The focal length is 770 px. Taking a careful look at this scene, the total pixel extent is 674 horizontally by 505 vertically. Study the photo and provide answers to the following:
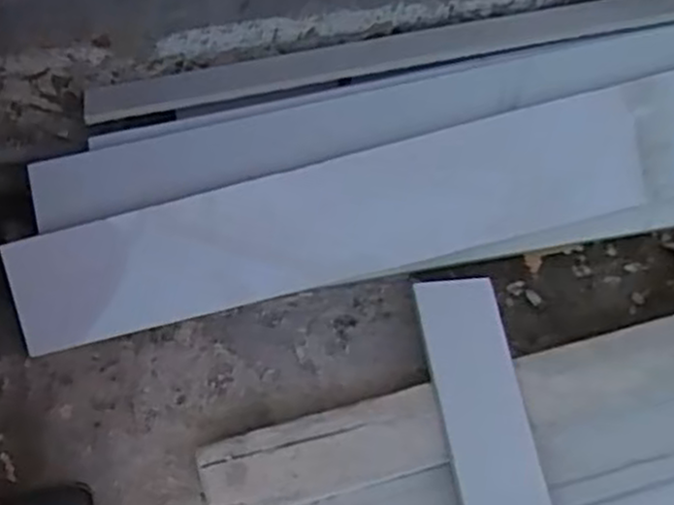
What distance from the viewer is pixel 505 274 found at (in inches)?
26.08

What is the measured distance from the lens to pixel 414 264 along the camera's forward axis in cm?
63.5

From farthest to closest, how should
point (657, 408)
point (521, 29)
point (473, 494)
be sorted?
point (521, 29)
point (657, 408)
point (473, 494)

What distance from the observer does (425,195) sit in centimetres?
63.0

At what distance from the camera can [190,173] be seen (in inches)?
23.60

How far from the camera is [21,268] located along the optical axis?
1.859 ft

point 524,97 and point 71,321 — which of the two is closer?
point 71,321

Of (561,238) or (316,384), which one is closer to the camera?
(316,384)

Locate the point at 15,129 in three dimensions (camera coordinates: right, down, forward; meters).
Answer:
(-0.288, -0.112, 0.649)

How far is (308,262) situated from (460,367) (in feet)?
0.449

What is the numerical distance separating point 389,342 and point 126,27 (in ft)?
1.108

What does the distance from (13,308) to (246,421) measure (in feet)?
0.663

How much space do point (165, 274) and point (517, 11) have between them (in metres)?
0.398

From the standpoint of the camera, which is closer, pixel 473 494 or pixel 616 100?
pixel 473 494

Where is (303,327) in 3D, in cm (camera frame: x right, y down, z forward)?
(-3.0, 6.0, 62.3)

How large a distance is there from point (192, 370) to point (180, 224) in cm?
11.6

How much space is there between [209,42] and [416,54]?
0.574ft

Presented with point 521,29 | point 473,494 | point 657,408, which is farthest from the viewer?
point 521,29

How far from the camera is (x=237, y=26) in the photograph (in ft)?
2.165

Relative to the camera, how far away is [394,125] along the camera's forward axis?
2.079 ft

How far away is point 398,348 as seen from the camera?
63.3 centimetres

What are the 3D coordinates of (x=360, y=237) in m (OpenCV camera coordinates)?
(0.015, -0.011, 0.622)

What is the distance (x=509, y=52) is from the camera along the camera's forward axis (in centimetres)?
68.4
